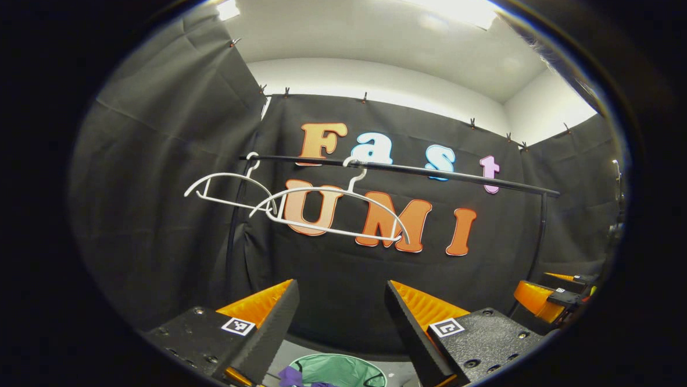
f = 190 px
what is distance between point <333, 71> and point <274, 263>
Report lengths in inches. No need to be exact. Just about 72 in.
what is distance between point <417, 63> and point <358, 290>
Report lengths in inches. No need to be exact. Just about 89 in.
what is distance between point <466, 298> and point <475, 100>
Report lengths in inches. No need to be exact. Just about 70 in.
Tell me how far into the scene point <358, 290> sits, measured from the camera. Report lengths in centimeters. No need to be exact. It's 76 cm away.
